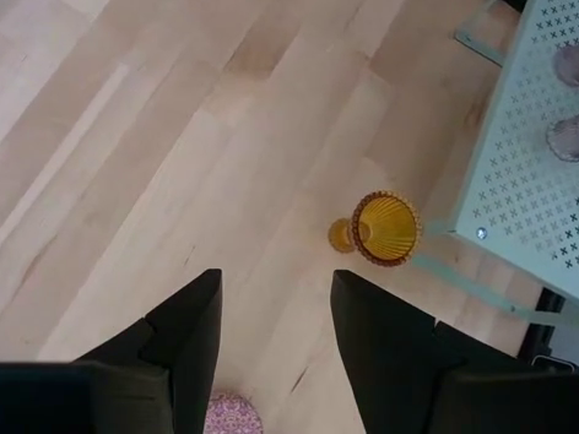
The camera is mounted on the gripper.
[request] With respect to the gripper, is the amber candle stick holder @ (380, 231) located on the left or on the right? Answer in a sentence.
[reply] Aligning the TCP with the amber candle stick holder requires a shift to the right.
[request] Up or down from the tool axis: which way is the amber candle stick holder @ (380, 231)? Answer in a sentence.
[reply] For pointing at the amber candle stick holder @ (380, 231), the required vertical shift in the tool frame is down.
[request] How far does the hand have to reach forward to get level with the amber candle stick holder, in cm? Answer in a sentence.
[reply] In the pointing direction, the distance still to close between the jaws and the amber candle stick holder is 24.2cm.
